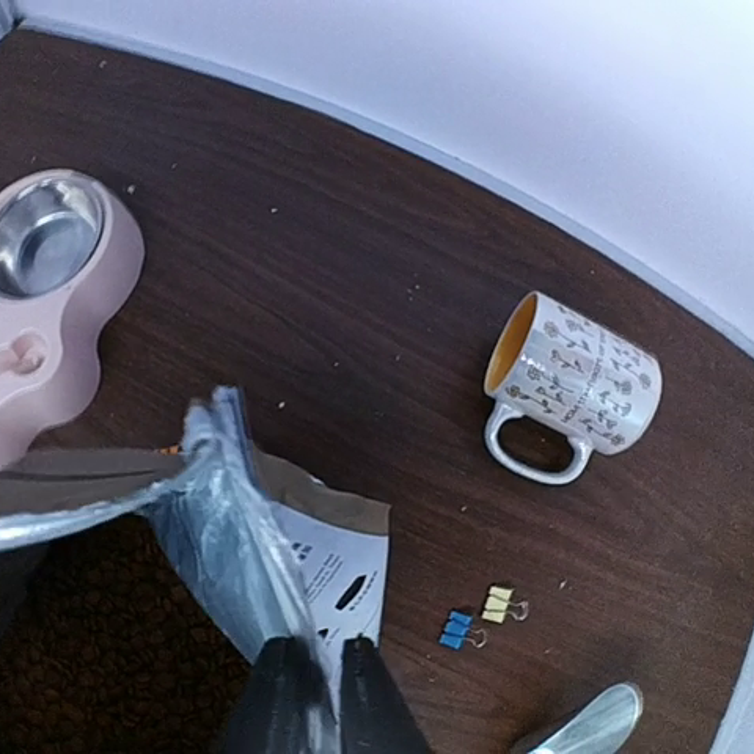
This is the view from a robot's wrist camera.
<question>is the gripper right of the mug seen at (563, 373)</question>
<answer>No</answer>
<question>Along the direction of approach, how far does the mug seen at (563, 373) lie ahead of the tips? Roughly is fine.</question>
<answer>0.25 meters</answer>
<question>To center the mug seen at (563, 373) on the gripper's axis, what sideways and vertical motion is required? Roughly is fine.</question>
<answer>0.17 meters to the right / 0.05 meters down</answer>
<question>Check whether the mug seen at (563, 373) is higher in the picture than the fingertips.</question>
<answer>Yes</answer>
